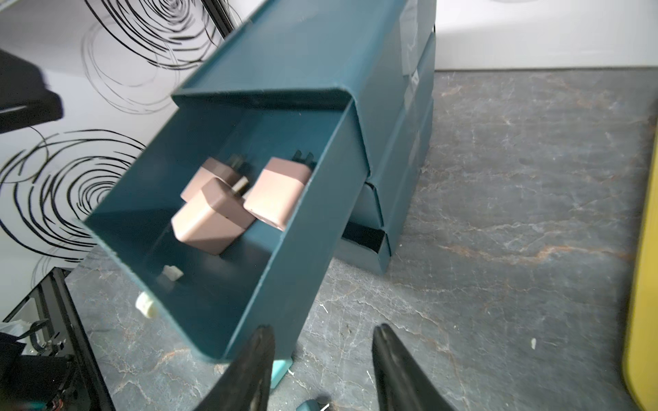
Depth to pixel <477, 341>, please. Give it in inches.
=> About 8.8 in
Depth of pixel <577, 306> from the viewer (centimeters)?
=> About 21.3 cm
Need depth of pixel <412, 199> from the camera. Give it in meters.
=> About 0.326 m
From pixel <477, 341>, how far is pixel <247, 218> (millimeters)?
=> About 243 mm
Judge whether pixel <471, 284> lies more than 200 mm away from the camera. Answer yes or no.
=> Yes
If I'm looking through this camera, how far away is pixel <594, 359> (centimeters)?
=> About 19.3 cm
